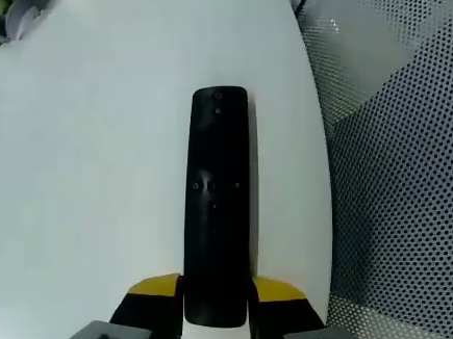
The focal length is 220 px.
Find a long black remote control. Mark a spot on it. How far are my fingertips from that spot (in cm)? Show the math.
Where the fingertips would meet: pixel (213, 249), depth ≈ 12.4 cm
Long black remote control: pixel (218, 274), depth ≈ 10.7 cm
Forward = object depth - fingertip depth = 10.7 - 12.4 = -1.7 cm
Right of the fingertips ≈ 0.3 cm
Down from the fingertips ≈ 0.7 cm
Total distance = sqrt(forward^2 + right^2 + down^2) = sqrt((-1.7)^2 + 0.3^2 + 0.7^2) = 1.9 cm
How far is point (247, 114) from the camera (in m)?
0.128
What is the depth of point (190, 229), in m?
0.115
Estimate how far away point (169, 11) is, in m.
0.196
